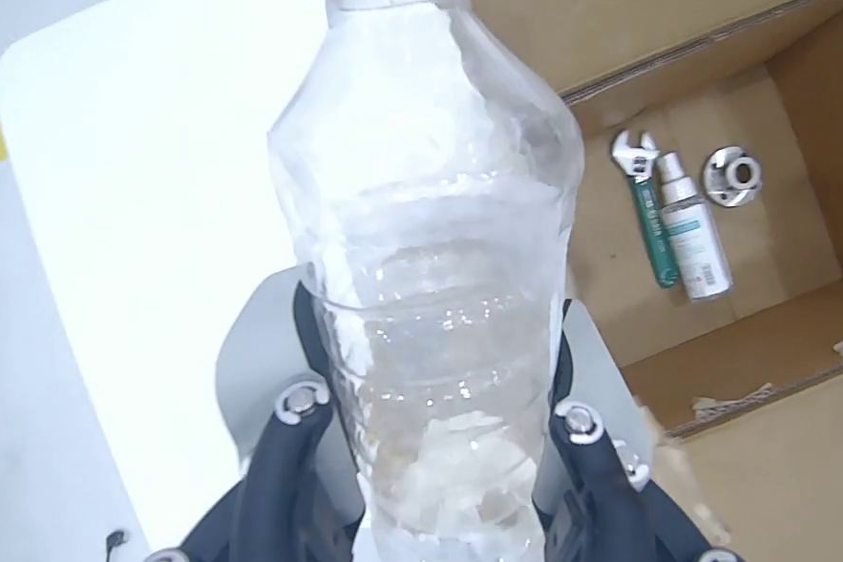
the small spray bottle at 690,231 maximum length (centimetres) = 14.1
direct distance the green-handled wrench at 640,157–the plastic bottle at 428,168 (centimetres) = 41.2
